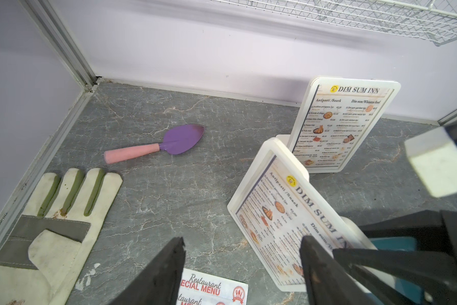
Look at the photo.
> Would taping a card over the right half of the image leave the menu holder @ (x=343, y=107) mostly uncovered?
No
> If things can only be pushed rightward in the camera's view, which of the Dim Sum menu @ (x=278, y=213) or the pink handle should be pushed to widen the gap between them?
The Dim Sum menu
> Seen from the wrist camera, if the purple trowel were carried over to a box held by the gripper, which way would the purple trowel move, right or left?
Right
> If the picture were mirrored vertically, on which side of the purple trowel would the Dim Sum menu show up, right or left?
Right
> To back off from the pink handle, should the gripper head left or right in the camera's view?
Right
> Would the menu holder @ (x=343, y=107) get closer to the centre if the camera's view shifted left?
No
